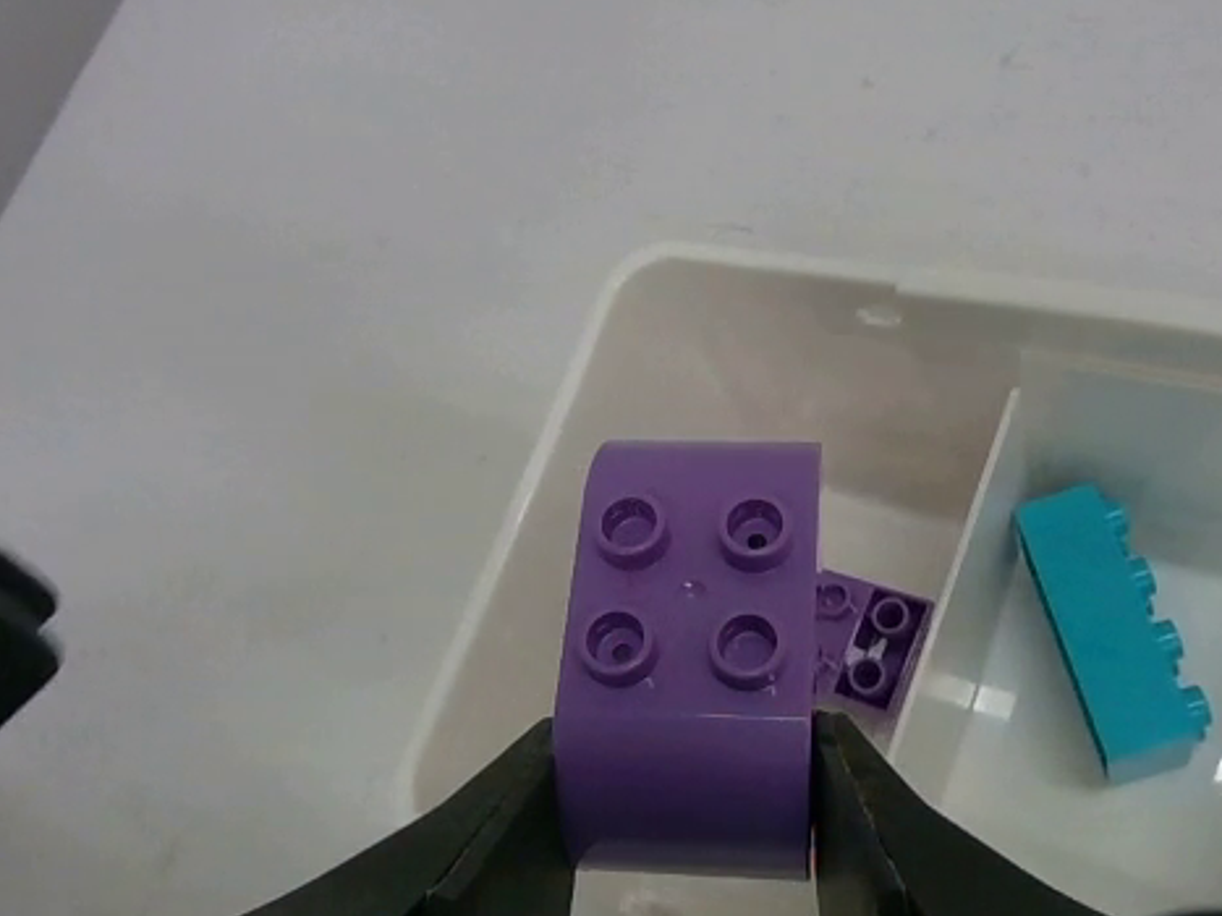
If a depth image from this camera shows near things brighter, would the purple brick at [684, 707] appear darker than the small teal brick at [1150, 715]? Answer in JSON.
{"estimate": "no"}

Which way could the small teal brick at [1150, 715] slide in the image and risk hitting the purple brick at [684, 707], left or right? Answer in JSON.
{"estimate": "left"}

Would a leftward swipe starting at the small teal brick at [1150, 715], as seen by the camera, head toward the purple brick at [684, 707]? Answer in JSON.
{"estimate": "yes"}

